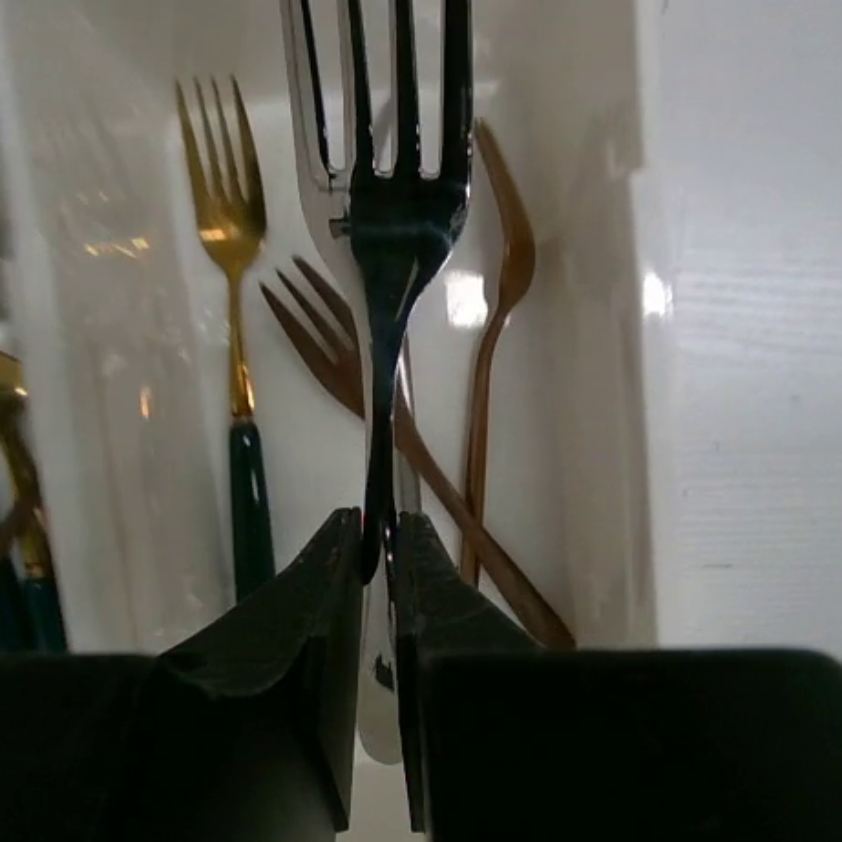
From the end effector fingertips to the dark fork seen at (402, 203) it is 65 millimeters.
